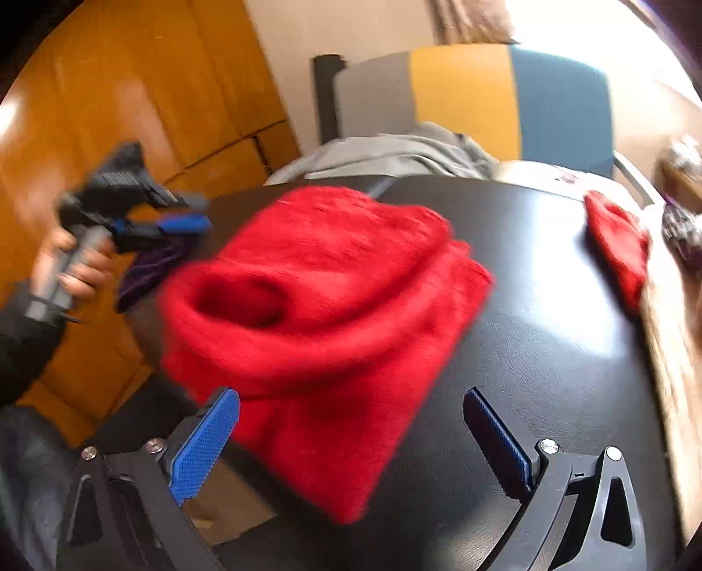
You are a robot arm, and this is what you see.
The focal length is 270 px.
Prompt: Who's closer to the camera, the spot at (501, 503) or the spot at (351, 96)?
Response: the spot at (501, 503)

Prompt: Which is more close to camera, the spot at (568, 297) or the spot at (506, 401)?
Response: the spot at (506, 401)

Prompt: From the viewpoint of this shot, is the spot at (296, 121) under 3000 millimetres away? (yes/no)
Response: yes

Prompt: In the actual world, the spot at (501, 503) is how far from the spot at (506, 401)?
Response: 80 millimetres

